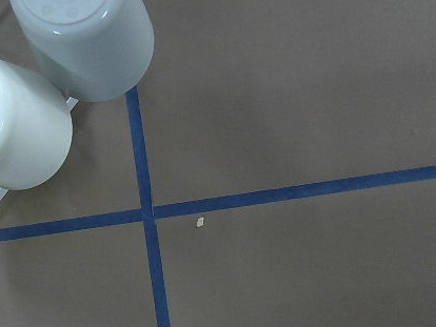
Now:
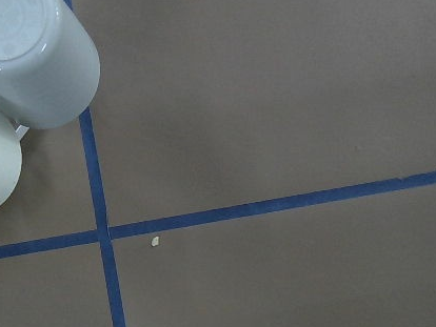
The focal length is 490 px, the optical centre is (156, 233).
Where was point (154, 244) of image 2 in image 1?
[199, 225]
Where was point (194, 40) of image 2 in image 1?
[246, 17]
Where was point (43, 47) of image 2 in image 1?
[105, 13]
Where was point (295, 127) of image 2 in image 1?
[348, 108]
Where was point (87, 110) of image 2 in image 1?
[135, 89]
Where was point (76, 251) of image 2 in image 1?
[119, 230]
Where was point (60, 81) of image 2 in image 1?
[118, 50]
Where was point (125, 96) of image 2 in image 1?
[174, 73]
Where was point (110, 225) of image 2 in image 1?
[154, 204]
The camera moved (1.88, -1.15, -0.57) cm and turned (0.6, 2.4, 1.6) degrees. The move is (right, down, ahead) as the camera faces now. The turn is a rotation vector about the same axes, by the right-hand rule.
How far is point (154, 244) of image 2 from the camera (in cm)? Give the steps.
Match in image 1: (199, 225)
Lens distortion: small
Corrected for the turn = (199, 225) rotated by (-0.6, -2.4, -1.6) degrees = (178, 229)
Shift in x = 178 − 154 = 24 px
Pixels from centre = 178 − 156 = 22 px
Depth = (focal length × move right − pixels from centre × move ahead) ÷ shift = (490 × 1.88 − 22 × (-0.57)) ÷ 24 = (921.2 − (-12.54)) ÷ 24 = 933.74 ÷ 24 = 38.9 cm
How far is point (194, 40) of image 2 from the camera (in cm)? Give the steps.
Match in image 1: (246, 17)
Lens distortion: small
Corrected for the turn = (246, 17) rotated by (-0.6, -2.4, -1.6) degrees = (219, 22)
Shift in x = 219 − 194 = 25 px
Pixels from centre = 219 − 156 = 63 px
Depth = (focal length × move right − pixels from centre × move ahead) ÷ shift = (490 × 1.88 − 63 × (-0.57)) ÷ 25 = (921.2 − (-35.91)) ÷ 25 = 957.11 ÷ 25 = 38.3 cm
